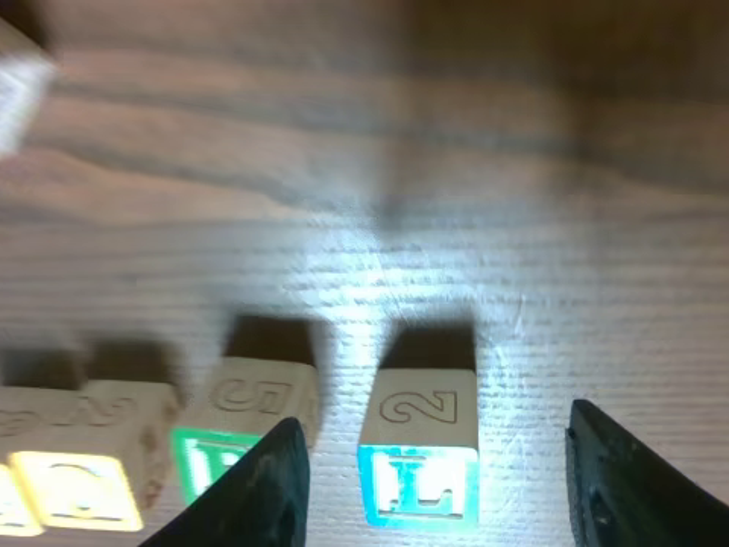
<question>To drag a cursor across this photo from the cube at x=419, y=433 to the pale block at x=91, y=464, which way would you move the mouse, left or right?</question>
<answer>left</answer>
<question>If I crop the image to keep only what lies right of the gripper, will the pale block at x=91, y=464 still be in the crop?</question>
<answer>no</answer>
